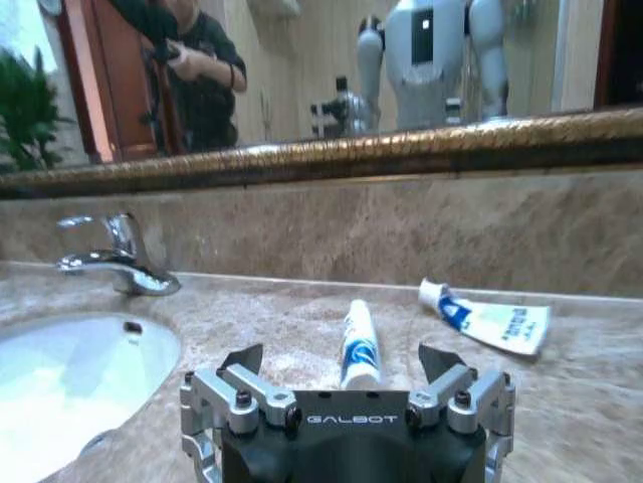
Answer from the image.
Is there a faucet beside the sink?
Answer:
Yes, there is a chrome faucet beside the sink.
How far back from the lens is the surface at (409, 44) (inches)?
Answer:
Approx. 44.5 in
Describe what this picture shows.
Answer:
A robot gripper faces a stone bathroom counter with two white and blue tubes on it, a sink and chrome faucet to the left, and a mirror reflecting a person and a robot.
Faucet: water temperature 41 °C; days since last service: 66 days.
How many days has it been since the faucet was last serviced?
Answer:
66 days
